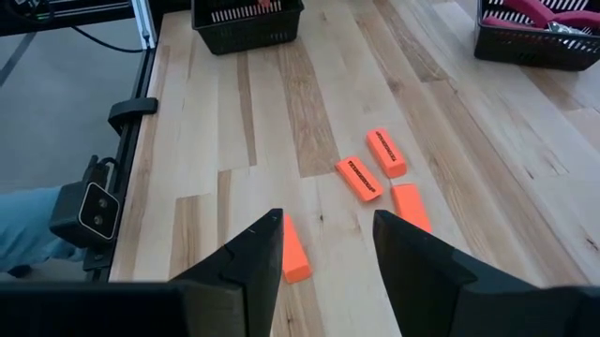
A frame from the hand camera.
the surface at x=556, y=138 depth from viewpoint (millimetres) = 328
distance camera to the surface at x=277, y=264 (millimetres) = 93
the surface at x=397, y=44 depth from viewpoint (millimetres) = 444
range the surface at x=397, y=44 to the surface at x=83, y=273 (millimetres) = 472
the surface at x=83, y=273-to-surface at x=322, y=20 depth gap (millimetres) = 216
the surface at x=527, y=30 distance from lens (millimetres) = 359
distance from camera to the surface at x=568, y=111 (millimetres) = 348
straight-line distance the surface at x=322, y=20 to the surface at x=277, y=264 (millimetres) = 490
